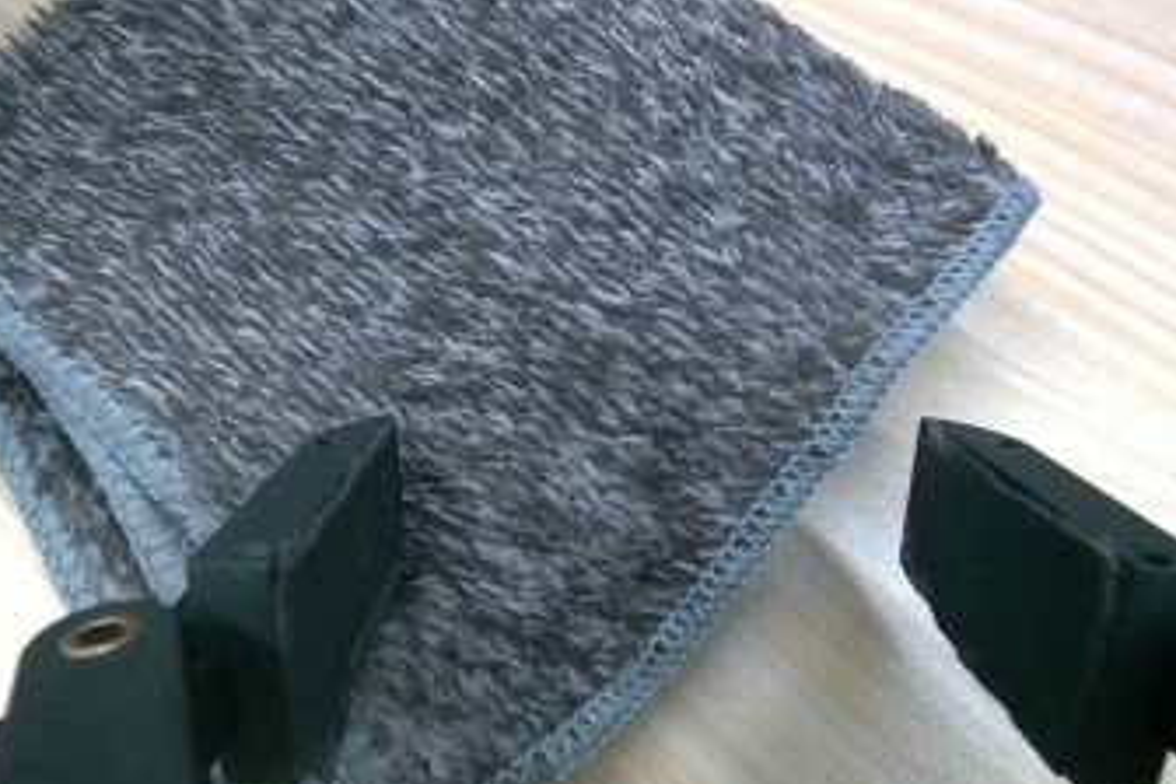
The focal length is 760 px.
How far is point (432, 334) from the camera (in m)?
0.107
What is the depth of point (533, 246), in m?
0.109
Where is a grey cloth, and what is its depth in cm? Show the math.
Pixel: (575, 229)
Edge pixels: (53, 574), (812, 47)
Span in pixels = √((812 - 53)² + (574 - 47)²) = 924 px
True span ≈ 12.3 cm
Depth = focal length × true span / span in pixels = 760 × 12.3 / 924 = 10.1 cm
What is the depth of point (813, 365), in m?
0.096
